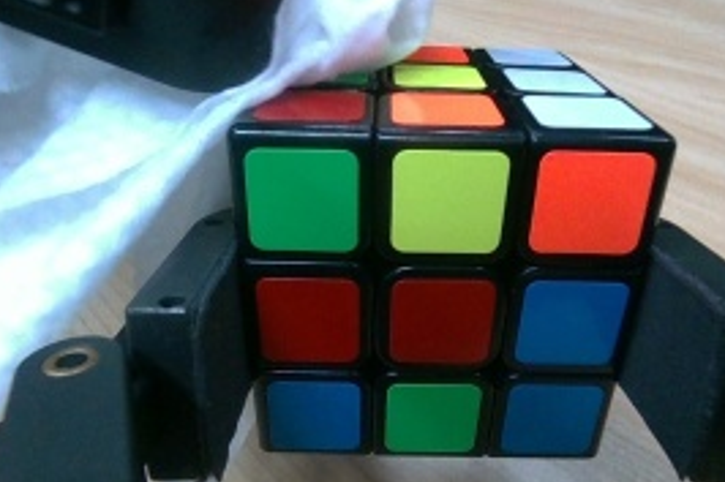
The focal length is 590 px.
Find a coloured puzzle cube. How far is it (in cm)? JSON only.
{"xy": [453, 175], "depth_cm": 7.9}
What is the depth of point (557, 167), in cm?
7.8
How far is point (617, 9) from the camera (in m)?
0.362
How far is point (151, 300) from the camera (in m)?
0.070
